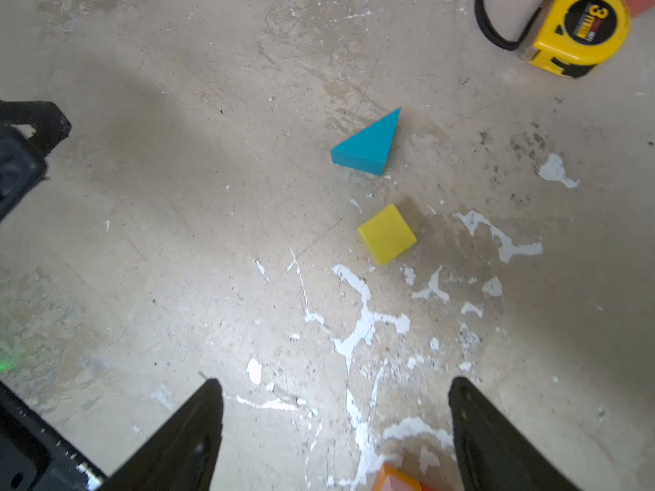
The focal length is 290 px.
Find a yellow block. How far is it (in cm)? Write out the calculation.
Location: (385, 234)
Endpoints: (367, 248), (405, 222)
Size in the image = sqrt((405 - 367)**2 + (248 - 222)**2) = 46 px
Actual size ~ 3.1 cm
Distance from the camera = focal length * actual size / size in the image = 290 * 3.1 / 46 = 19.5 cm
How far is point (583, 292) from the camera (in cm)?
21.9
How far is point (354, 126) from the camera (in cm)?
23.7
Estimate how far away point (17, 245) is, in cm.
24.3
